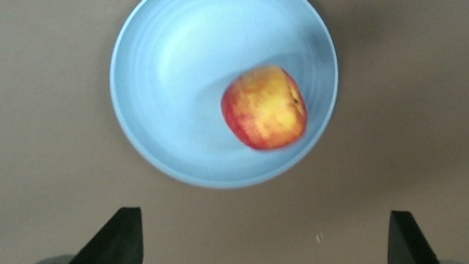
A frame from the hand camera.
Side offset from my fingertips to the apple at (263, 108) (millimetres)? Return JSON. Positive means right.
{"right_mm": -14}
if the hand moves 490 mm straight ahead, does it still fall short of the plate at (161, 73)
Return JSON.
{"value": false}
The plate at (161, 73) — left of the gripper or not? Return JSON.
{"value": true}
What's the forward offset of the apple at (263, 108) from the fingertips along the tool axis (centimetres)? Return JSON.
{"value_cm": 17.7}
